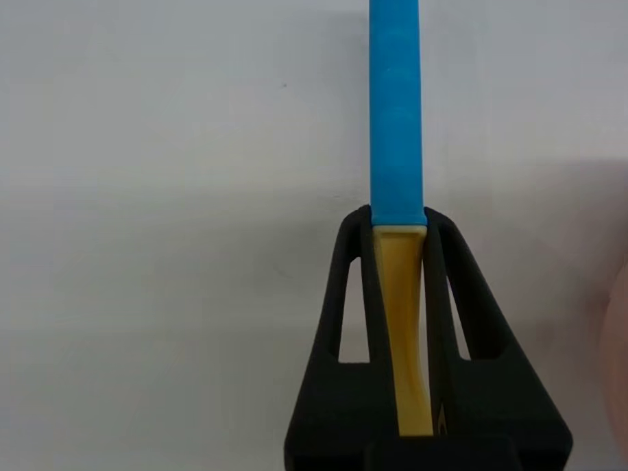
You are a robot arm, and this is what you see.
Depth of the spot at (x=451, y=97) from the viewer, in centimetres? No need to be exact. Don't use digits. sixteen centimetres
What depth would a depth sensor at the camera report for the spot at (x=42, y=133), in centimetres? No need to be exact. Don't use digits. sixteen centimetres
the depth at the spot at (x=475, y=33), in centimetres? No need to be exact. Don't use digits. fifteen centimetres
